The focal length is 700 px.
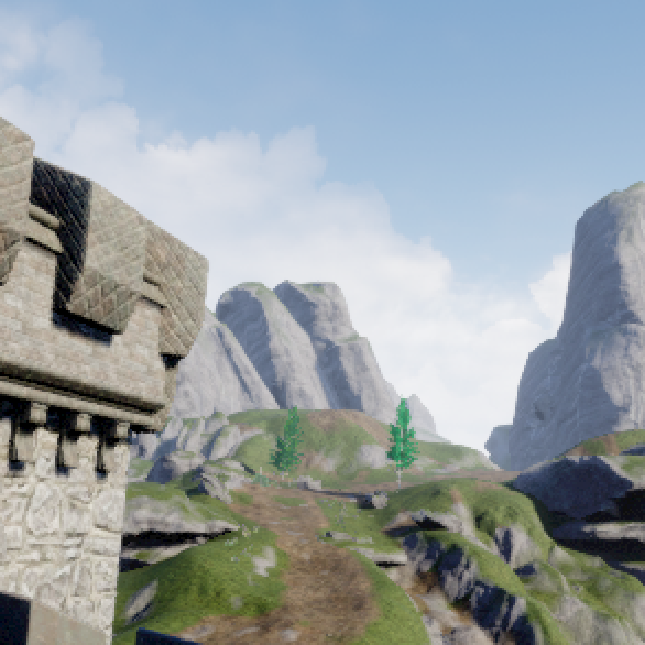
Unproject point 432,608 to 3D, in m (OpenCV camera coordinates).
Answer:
(8.17, 21.39, 50.64)

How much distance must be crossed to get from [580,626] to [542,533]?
12725 mm

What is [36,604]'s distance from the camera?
726cm

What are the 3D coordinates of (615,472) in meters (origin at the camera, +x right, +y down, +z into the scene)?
(27.44, 14.81, 69.39)

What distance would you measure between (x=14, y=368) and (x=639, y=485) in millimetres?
68289

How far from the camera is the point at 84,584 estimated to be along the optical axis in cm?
1065

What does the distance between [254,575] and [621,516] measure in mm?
39521

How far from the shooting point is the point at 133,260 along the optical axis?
1071 cm

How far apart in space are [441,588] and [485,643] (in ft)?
27.7

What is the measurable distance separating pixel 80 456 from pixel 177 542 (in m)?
48.6

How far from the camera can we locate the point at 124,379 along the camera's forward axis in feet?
36.7

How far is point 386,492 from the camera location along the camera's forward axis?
256 ft

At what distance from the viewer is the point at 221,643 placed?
37382mm

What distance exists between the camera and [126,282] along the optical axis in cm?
1052

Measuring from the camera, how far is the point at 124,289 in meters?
10.5

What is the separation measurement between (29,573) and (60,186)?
18.4ft

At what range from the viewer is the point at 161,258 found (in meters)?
12.5

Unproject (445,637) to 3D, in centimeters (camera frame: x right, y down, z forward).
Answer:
(854, 2187, 4685)
